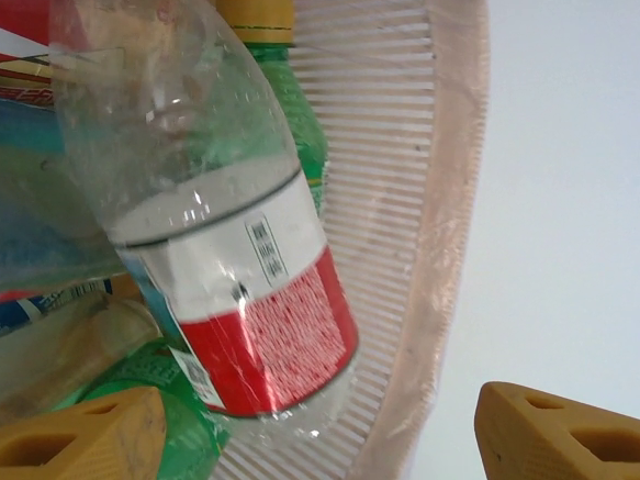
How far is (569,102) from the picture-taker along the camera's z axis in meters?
0.339

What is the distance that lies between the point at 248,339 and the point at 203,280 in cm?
2.1

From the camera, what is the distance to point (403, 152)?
199mm

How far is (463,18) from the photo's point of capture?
165mm

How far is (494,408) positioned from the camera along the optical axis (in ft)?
0.276

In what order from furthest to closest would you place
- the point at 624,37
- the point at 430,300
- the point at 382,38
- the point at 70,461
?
the point at 624,37 → the point at 430,300 → the point at 382,38 → the point at 70,461

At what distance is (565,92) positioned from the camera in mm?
338

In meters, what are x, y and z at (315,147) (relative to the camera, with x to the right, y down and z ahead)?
(-0.002, -0.038, 0.179)

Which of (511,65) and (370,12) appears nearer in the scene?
(370,12)

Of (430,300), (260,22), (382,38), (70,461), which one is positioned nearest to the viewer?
(70,461)

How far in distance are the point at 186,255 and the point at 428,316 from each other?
0.450ft

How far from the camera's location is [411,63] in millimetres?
182

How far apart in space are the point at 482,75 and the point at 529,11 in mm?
207

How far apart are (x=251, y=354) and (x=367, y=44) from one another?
0.457ft

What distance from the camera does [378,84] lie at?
7.64 inches

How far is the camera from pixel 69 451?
6.4 centimetres

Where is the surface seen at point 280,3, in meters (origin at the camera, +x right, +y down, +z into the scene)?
(-0.014, -0.086, 0.157)

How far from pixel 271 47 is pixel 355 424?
179 millimetres

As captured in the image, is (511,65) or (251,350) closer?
(251,350)

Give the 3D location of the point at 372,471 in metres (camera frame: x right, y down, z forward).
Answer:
(0.025, 0.110, 0.204)

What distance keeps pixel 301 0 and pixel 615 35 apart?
0.857 ft

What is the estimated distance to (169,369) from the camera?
7.03 inches

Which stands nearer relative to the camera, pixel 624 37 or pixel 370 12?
pixel 370 12
